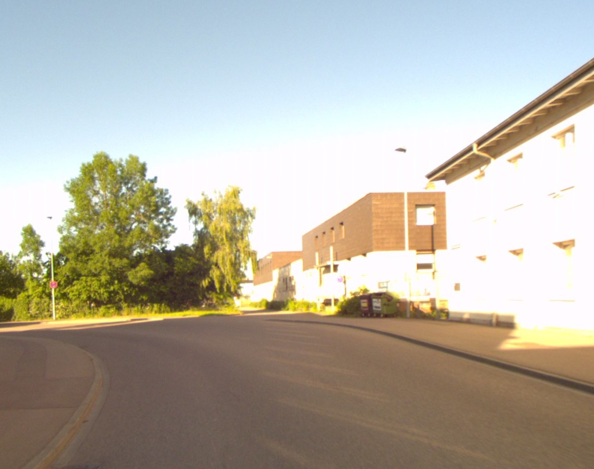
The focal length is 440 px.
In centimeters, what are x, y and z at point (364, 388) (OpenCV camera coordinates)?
(119, 279, 802)

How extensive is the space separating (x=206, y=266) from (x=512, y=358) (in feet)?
115

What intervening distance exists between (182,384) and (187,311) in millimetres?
29402

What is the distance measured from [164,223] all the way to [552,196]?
30.9 m

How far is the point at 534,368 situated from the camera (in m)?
9.01

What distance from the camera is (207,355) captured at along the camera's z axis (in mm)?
12408

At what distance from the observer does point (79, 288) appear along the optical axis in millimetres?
34376

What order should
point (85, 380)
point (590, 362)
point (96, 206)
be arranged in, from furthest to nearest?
point (96, 206) > point (590, 362) > point (85, 380)

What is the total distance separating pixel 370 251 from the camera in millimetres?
28829

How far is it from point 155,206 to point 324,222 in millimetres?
14264

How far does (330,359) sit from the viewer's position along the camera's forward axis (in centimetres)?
1137

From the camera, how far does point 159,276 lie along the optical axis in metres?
37.5

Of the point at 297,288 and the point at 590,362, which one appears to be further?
the point at 297,288

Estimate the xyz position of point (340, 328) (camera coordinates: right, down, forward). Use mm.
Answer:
(1836, 4161, 19776)

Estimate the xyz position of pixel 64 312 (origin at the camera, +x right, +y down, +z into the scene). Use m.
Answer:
(-19.92, 6.43, 34.86)

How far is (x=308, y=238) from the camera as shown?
44.4m

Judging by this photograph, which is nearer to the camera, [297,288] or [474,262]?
[474,262]

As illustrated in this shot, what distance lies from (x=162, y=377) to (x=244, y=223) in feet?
123

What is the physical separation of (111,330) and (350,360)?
15568mm

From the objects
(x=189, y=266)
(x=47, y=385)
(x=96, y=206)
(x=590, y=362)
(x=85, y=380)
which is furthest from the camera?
(x=189, y=266)

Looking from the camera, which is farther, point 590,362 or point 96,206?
point 96,206

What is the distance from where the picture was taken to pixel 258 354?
12.6 m

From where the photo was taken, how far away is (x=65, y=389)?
7.33m
